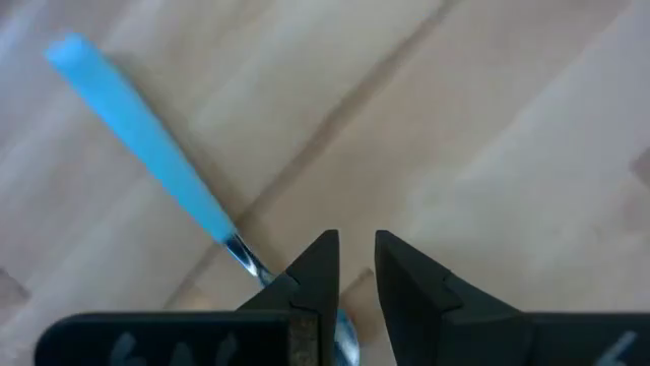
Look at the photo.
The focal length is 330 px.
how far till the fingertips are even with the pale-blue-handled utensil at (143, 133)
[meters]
0.023 meters

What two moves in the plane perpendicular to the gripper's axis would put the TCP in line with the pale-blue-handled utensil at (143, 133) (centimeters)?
left by 7.8 centimeters; up by 3.2 centimeters

